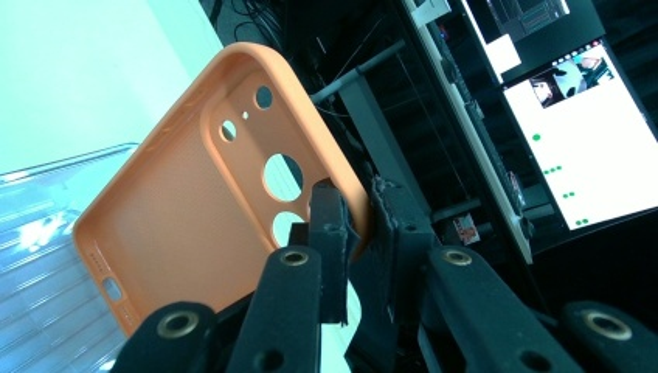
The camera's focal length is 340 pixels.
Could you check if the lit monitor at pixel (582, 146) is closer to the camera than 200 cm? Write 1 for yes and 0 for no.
1
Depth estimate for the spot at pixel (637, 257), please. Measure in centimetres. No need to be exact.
~106 cm
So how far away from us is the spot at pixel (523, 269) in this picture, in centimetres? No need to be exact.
~95 cm
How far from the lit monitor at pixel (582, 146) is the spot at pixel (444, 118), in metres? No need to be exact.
~0.68 m
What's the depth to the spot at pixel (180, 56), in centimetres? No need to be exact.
~32 cm
